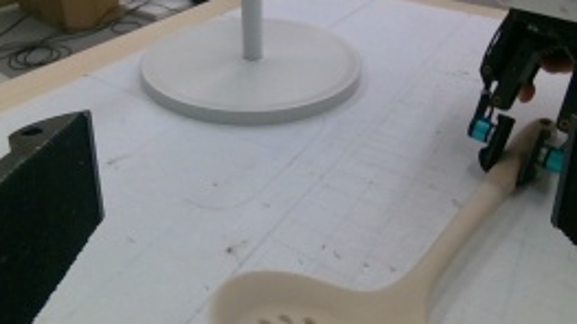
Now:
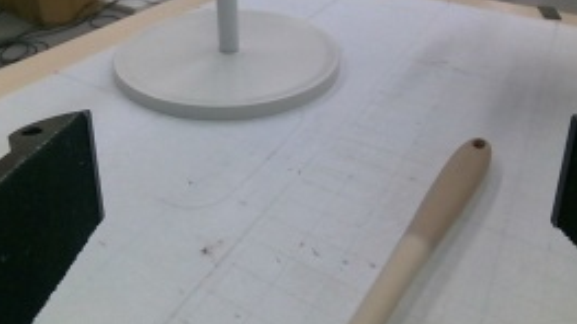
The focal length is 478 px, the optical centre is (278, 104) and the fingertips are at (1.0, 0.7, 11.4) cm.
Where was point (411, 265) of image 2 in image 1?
[433, 271]
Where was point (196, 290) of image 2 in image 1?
[221, 286]
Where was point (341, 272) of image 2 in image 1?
[361, 274]
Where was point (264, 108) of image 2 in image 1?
[286, 114]
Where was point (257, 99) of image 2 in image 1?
[280, 105]
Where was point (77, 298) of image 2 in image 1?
[107, 291]
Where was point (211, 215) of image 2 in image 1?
[235, 216]
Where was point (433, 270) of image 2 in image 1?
[454, 276]
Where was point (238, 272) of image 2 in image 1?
[261, 271]
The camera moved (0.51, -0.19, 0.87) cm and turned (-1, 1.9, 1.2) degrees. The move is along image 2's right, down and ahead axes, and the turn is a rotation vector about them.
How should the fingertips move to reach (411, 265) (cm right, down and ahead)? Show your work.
Match in image 1: (433, 271)
Lens distortion: small
Corrected for the turn = (433, 271) rotated by (1, -1.9, -1.2) degrees = (418, 257)
Shift in y = 257 - 265 = -8 px, too small to triangulate
Estimated depth ≈ 24.8 cm
Right of the camera = (x - centre x) · depth / focal length = (411 - 278) · 24.8 / 478 = 6.9 cm
Down from the camera = (y - centre y) · depth / focal length = (265 - 104) · 24.8 / 478 = 8.4 cm
Offset = (right, down, depth) - fingertips = (6.9, 8.4, 24.8) - (1.0, 0.7, 11.4) = (5.9, 7.7, 13.4) cm
Between the fingers? no
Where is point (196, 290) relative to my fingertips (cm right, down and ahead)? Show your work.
Match in image 1: (221, 286)
Lens distortion: small
Corrected for the turn = (221, 286) rotated by (1, -1.9, -1.2) degrees = (209, 279)
Shift in x = 209 - 196 = 13 px
Pixels from centre = 209 - 278 = -69 px
Depth = (focal length · move right - pixels from centre · move ahead) / shift = (478 · 0.51 - (-69) · 0.87) / 13 = (243.78 - (-60.03)) / 13 = 303.81 / 13 = 23.4 cm
Right of the camera = (x - centre x) · depth / focal length = (196 - 278) · 23.4 / 478 = -4.0 cm
Down from the camera = (y - centre y) · depth / focal length = (290 - 104) · 23.4 / 478 = 9.1 cm
Offset = (right, down, depth) - fingertips = (-4.0, 9.1, 23.4) - (1.0, 0.7, 11.4) = (-5.0, 8.4, 12.0) cm
Between the fingers? no
